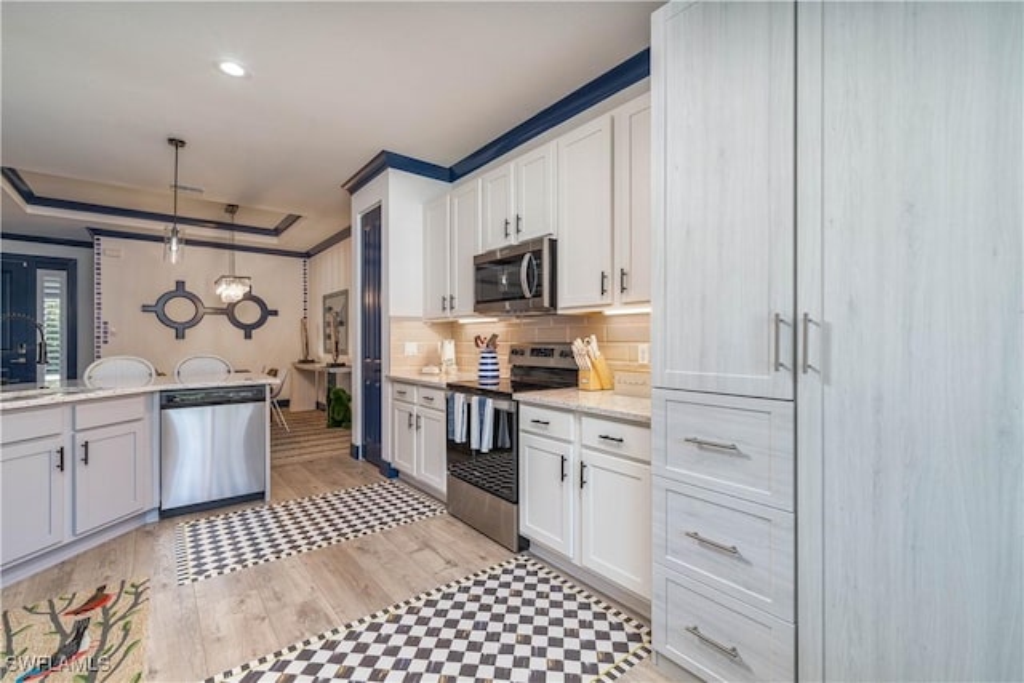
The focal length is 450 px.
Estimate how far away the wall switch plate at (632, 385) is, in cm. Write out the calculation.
Edges: (614, 384), (650, 384)
True span: about 19.0 cm
Apparent span = 650 - 614 = 36 px
Depth = focal length * true span / apparent span = 450 * 19.0 / 36 = 237.5 cm
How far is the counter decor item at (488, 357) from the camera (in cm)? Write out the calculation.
Edges: (487, 336), (490, 387)
True span: about 34.0 cm
Apparent span = sqrt((490 - 487)^2 + (387 - 336)^2) = 51 px
Depth = focal length * true span / apparent span = 450 * 34.0 / 51 = 300.0 cm
